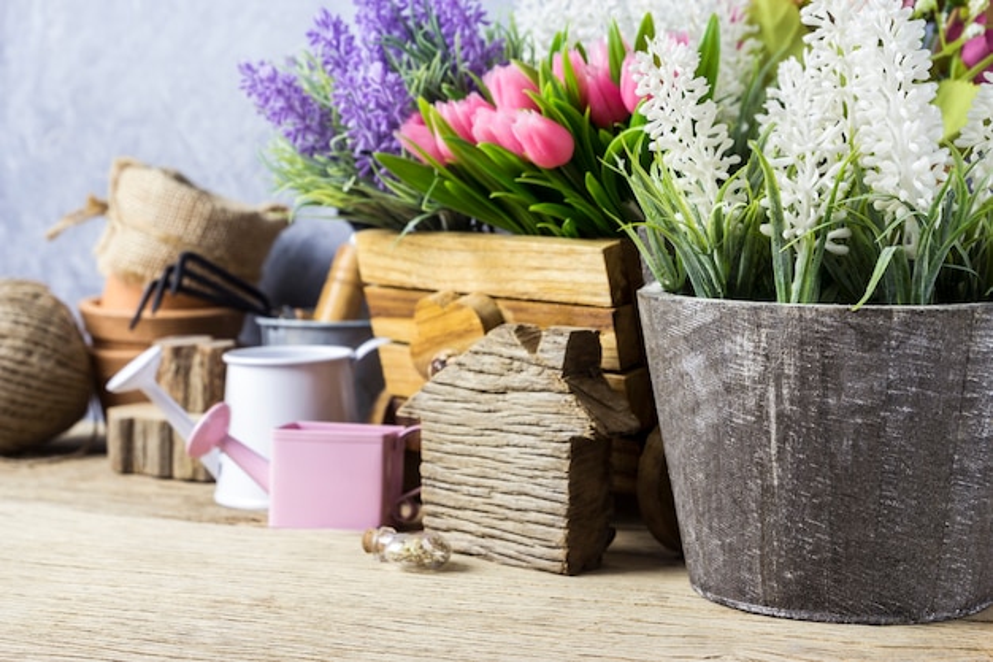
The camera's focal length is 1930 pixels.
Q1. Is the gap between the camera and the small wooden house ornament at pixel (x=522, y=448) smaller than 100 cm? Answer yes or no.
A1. Yes

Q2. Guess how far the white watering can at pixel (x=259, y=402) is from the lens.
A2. It's 75.2 cm away.

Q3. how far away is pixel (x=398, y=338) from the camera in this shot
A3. It's 75.2 cm away.

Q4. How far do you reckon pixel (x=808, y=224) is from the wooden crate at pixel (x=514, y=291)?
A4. Approximately 15.1 cm.

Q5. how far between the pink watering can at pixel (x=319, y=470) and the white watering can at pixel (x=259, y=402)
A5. I get 6.0 cm.

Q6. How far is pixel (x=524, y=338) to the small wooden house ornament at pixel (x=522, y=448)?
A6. Straight line: 3.8 cm.

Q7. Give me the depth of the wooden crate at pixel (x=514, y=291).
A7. Its depth is about 70.1 cm.

